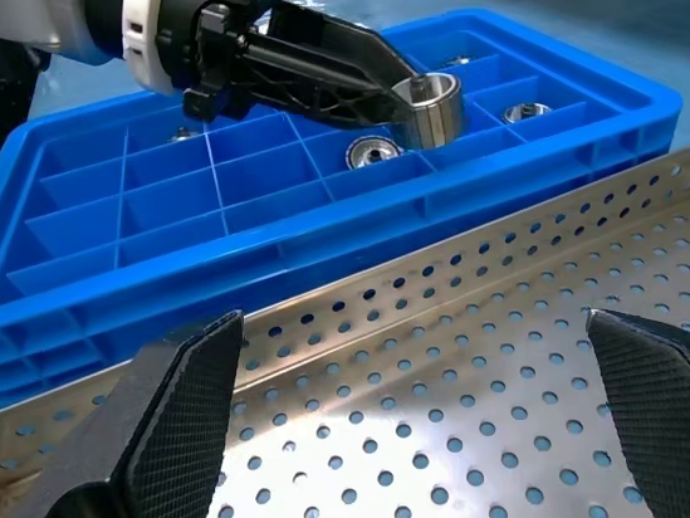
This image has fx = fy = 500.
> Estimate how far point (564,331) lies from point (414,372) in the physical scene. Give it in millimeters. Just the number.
71
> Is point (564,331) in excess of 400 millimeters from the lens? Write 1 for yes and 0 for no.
0
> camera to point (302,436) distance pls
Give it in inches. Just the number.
8.0
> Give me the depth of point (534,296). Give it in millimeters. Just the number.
239
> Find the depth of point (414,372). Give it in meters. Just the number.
0.217
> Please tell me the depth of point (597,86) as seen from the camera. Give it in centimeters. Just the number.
28.6
